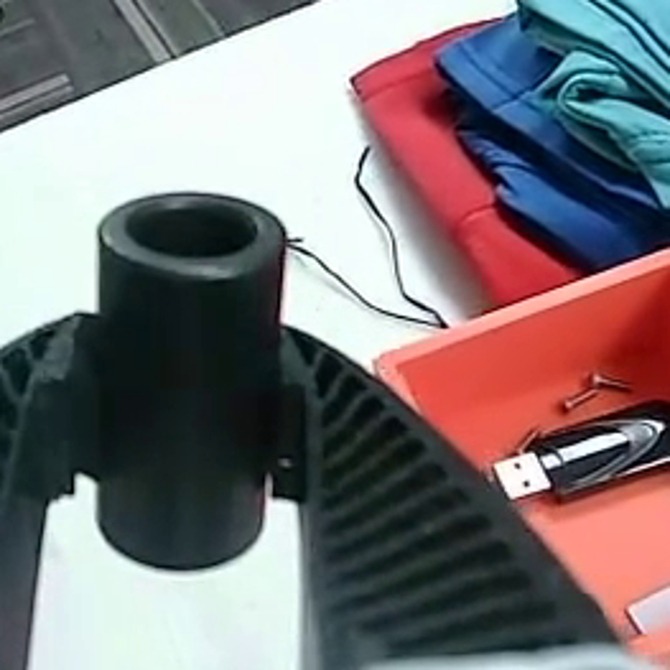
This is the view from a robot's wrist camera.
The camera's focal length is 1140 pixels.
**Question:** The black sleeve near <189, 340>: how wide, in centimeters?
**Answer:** 2.0 cm

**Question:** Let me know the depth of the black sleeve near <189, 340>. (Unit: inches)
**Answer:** 4.8 in

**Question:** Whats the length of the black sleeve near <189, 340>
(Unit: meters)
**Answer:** 0.044 m

